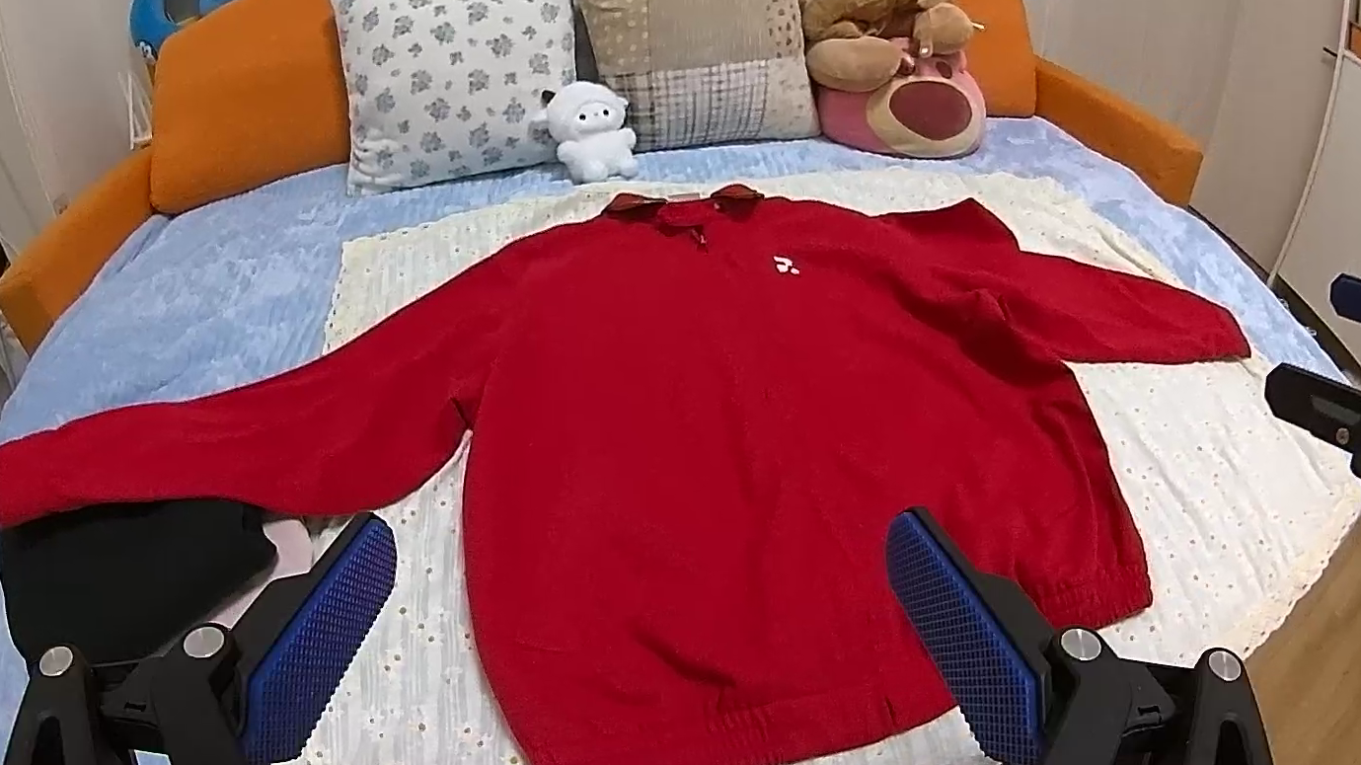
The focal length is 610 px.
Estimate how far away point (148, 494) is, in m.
0.328
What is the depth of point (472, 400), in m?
0.513
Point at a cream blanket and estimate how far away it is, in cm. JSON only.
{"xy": [431, 752], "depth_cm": 30.5}
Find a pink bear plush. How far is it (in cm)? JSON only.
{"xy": [915, 111], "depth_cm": 94.3}
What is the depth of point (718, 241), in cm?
70.3
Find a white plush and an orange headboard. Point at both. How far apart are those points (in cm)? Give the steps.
White plush: at (594, 130), depth ≈ 89.9 cm
Orange headboard: at (254, 91), depth ≈ 92.1 cm
Offset in the image plane ≈ 68.2 cm
Depth offset = 92.1 - 89.9 = 2.2 cm
Straight-line distance = sqrt(offset in the image plane^2 + depth offset^2) = sqrt(68.2^2 + 2.2^2) = 68.2 cm
